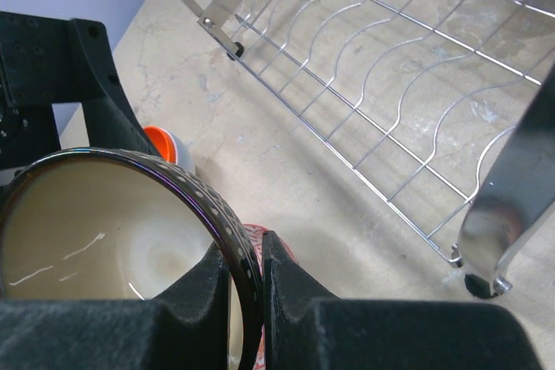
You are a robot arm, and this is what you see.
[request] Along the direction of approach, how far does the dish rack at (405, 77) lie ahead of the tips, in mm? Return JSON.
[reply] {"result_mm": 207}
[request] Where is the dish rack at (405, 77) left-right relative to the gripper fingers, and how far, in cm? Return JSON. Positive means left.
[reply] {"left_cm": -14.3}
